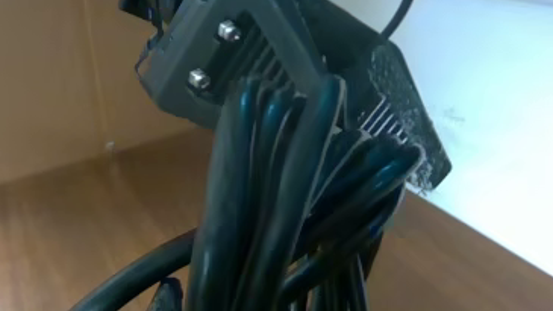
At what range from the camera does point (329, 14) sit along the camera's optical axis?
22.3cm

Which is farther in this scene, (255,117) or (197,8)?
(197,8)

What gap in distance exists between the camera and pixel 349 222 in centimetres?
10.4

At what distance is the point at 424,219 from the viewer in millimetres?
846

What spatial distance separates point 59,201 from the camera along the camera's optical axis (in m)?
0.888

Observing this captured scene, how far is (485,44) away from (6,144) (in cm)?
84.7

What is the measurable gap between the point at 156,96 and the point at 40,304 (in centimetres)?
60.9

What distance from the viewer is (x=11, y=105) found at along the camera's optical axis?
87.8 centimetres

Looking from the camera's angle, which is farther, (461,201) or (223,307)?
(461,201)

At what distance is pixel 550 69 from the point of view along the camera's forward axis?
648mm

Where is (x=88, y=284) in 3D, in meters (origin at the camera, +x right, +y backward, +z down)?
(-0.275, -0.703, 0.188)

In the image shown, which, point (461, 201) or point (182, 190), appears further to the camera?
point (182, 190)

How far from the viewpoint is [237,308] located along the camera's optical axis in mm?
78

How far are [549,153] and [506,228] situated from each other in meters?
0.144

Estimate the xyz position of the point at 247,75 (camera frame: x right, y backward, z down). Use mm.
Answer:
(-11, -184, -30)

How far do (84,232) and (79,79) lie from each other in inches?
12.27

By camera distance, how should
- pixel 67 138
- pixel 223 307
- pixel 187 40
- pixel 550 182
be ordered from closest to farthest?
pixel 223 307, pixel 187 40, pixel 550 182, pixel 67 138

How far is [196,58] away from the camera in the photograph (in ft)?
0.588

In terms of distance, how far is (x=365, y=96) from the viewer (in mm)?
235

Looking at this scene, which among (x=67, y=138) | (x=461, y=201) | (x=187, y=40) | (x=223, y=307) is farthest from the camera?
(x=67, y=138)

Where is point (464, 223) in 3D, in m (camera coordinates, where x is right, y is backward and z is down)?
(0.304, -0.838, 0.110)

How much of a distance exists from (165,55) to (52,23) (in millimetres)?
795

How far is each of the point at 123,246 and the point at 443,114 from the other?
555mm
